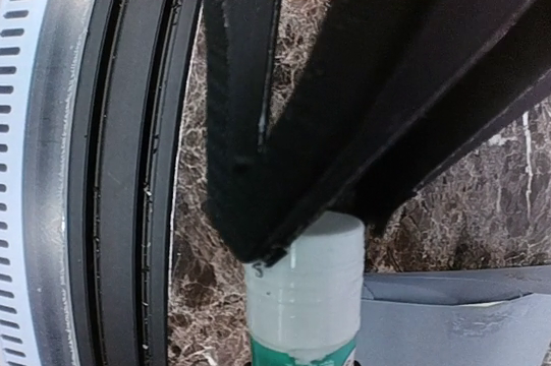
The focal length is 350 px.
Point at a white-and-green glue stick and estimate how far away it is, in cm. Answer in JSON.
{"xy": [304, 300], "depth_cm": 5.8}
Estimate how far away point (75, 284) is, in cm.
16.4
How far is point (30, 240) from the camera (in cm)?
15.4
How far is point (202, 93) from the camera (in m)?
0.164
